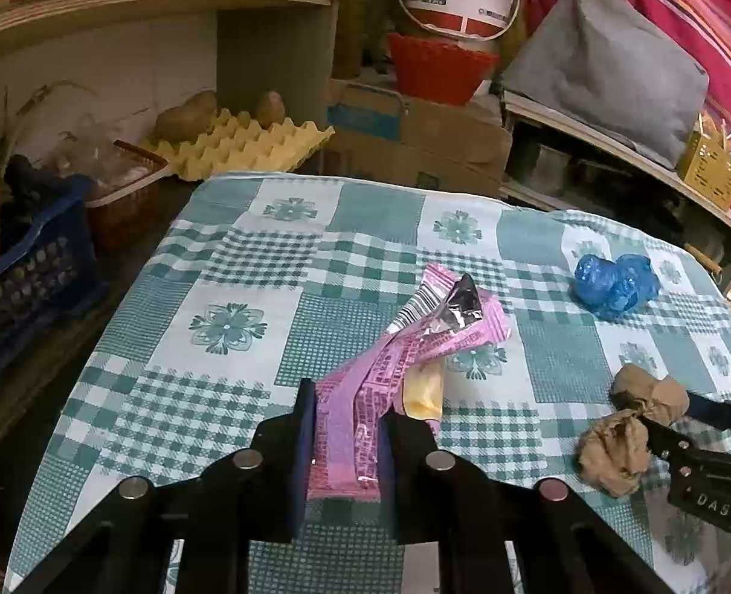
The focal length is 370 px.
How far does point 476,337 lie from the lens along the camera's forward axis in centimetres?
13.3

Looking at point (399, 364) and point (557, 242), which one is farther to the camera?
point (557, 242)

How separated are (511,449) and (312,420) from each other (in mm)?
139

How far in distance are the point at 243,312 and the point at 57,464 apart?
155 mm

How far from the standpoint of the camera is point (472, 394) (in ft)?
0.701

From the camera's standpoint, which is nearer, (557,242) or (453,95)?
(557,242)

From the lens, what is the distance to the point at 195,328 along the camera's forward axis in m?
0.221

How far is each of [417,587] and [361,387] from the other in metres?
0.104

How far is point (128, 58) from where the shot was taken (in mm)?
428

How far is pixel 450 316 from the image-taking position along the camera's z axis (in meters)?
0.137

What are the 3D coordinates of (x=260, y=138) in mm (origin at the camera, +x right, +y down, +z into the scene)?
(-180, -279, 593)

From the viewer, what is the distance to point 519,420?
0.665ft

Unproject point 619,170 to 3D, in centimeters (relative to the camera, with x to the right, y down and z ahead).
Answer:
(66.7, -32.7, 76.6)

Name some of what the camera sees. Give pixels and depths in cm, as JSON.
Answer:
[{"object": "pink wrapper", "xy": [403, 361], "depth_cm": 12.5}]

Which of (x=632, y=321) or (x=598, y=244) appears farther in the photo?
(x=598, y=244)

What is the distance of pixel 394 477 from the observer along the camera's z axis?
0.243 feet

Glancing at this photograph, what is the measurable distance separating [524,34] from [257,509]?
1.119 metres

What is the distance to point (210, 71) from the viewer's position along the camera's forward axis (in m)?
0.638
